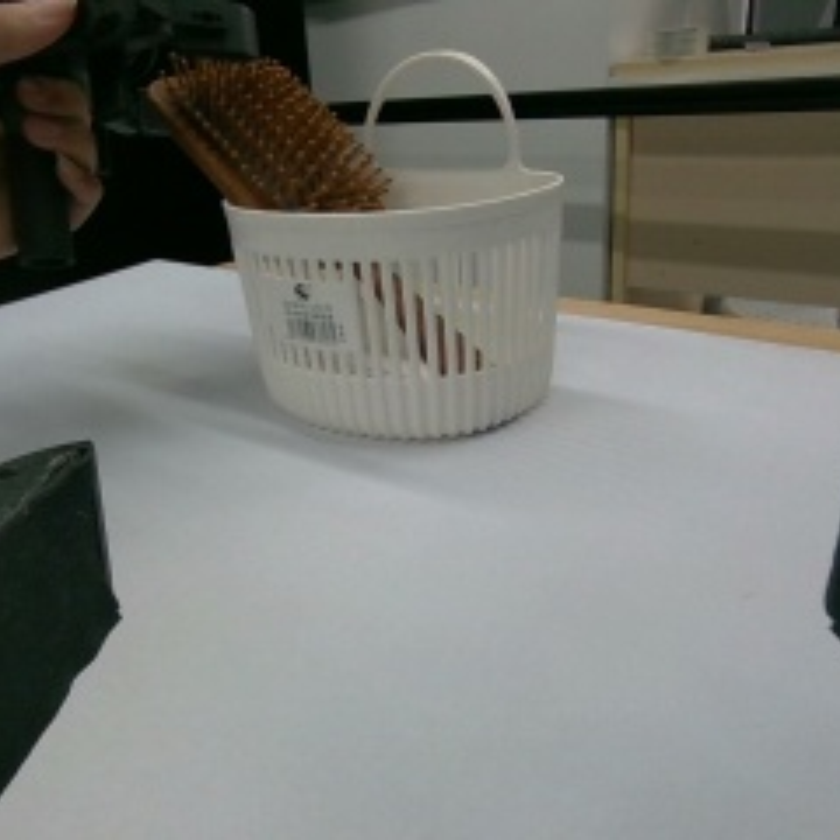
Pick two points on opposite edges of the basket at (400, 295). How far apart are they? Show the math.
Actual size ≈ 14.3 cm
Edge pixels: (242, 289), (556, 218)
Size in the image = √((556 - 242)² + (289 - 218)²) = 322 px
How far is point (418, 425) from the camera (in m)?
0.332
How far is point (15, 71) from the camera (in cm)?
32.2
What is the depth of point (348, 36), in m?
1.620
